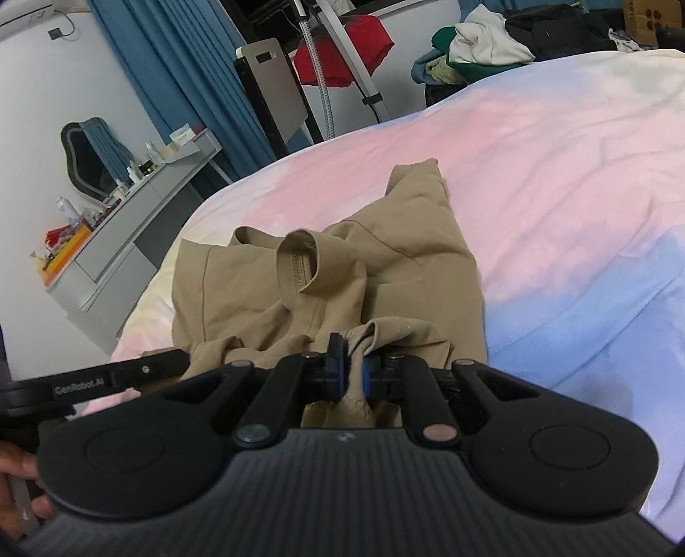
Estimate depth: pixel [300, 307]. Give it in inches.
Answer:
7.0
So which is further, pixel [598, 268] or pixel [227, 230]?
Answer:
pixel [227, 230]
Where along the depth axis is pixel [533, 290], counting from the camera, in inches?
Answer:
6.7
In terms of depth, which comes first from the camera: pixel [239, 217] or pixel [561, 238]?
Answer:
pixel [561, 238]
